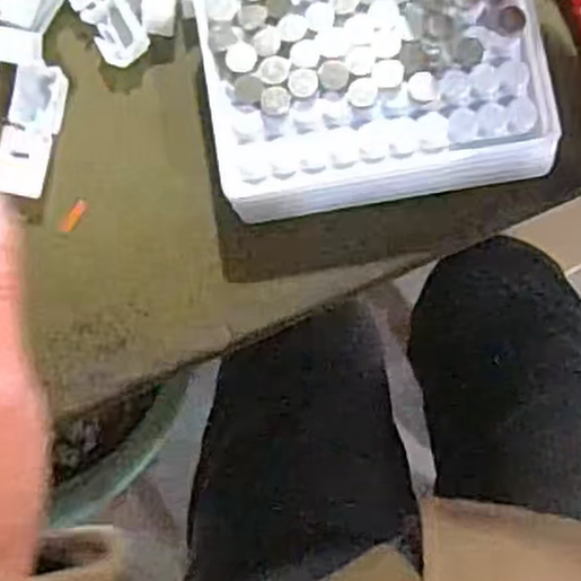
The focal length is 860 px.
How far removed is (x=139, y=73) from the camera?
371 millimetres

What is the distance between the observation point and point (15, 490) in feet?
0.810

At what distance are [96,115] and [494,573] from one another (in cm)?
26.7

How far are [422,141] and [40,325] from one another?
0.169 metres

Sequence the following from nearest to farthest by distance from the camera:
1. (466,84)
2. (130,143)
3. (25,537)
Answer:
(25,537)
(466,84)
(130,143)

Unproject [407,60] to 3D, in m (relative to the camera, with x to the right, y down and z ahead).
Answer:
(0.045, -0.087, 0.322)

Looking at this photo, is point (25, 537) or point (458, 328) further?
point (458, 328)

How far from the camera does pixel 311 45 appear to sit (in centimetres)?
32.7

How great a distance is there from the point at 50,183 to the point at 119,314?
2.39 inches

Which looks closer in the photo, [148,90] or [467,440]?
[148,90]

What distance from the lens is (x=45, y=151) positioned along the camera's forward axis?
1.196 feet

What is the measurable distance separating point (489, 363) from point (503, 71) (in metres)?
0.284

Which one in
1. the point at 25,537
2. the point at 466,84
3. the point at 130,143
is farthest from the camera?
the point at 130,143

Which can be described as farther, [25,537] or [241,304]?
[241,304]

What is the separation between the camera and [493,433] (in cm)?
55.7

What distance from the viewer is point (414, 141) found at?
32.6 centimetres

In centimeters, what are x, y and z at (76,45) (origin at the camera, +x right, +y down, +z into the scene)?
(-9.0, -10.4, 37.4)

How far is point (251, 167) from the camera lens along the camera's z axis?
0.331 m

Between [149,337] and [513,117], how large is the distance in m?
0.170

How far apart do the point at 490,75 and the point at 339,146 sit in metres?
0.064

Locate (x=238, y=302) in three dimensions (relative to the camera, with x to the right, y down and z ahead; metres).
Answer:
(-0.021, 0.005, 0.352)

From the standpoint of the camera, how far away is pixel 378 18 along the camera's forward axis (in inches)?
12.84

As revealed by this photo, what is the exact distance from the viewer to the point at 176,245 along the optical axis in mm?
361
